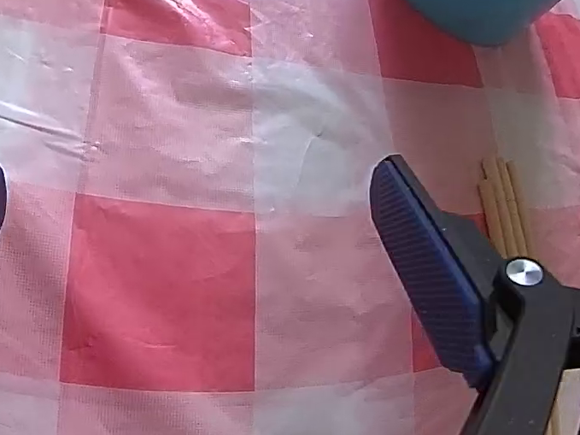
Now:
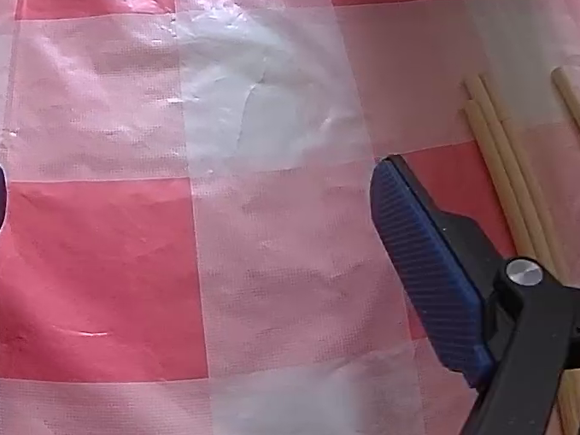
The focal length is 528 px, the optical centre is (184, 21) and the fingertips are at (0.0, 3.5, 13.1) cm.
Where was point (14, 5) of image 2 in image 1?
[100, 17]
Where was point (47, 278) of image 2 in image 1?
[119, 290]
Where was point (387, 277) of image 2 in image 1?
[399, 316]
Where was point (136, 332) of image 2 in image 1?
[196, 346]
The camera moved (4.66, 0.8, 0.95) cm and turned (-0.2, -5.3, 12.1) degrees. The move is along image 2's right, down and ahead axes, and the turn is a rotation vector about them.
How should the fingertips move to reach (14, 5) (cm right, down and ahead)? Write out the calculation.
In image 1: (100, 17)
Lens distortion: small
Without the rotation = (100, 17) rotated by (0.2, 5.3, -12.1) degrees = (150, 28)
Disparity in x = 150 - 14 = 136 px
Pixels from centre = 150 - 184 = -34 px
Depth = (focal length * move right - pixels from centre * move ahead) / disparity = (528 * 4.66 - (-34) * 0.95) / 136 = (2460.48 - (-32.3)) / 136 = 2492.78 / 136 = 18.3 cm
Right of the camera ~ -6.1 cm
Down from the camera ~ -0.6 cm
From the fingertips = (right, down, depth) - fingertips = (-6.1, -0.6, 18.3) - (0.0, 3.5, 13.1) = (-6.1, -4.1, 5.2) cm
If I closed now, would that point be between the fingertips? no
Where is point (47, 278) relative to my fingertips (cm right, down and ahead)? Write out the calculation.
In image 1: (119, 290)
Lens distortion: too large to triangulate
Depth by eye ~ 12.5 cm
Right of the camera ~ -3.7 cm
Down from the camera ~ 6.8 cm
From the fingertips = (right, down, depth) - fingertips = (-3.7, 6.8, 12.5) - (0.0, 3.5, 13.1) = (-3.7, 3.3, -0.6) cm
If I closed now, would that point be between the fingertips? no
